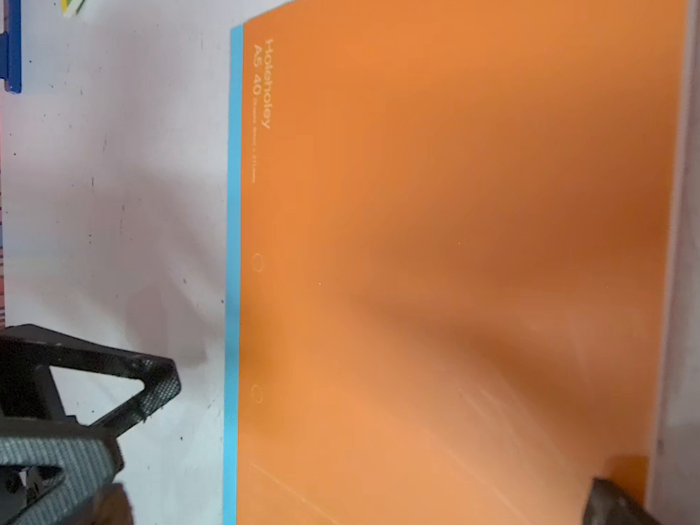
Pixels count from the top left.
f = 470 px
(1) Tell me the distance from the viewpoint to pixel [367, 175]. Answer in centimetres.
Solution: approx. 14.2 centimetres
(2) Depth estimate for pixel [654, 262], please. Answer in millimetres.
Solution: approx. 91 millimetres
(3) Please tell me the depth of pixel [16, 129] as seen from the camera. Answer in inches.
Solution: approx. 19.1 inches
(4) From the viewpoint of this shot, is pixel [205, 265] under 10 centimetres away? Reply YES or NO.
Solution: NO
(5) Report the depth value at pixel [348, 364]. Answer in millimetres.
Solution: approx. 153 millimetres
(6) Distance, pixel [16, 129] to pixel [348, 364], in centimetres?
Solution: approx. 49.9 centimetres
